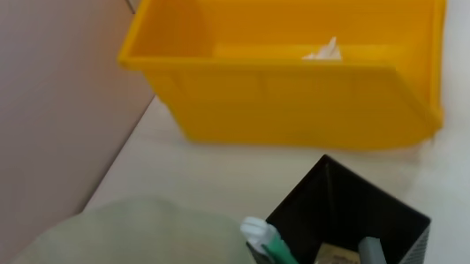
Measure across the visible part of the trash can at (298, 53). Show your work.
Physical span ≈ 23.2 cm
Endpoints: (120, 53), (441, 53)
Span in pixels = 441 - 120 = 321 px
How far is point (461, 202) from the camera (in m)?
0.400
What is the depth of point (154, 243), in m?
0.390
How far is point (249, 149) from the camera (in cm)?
45.7
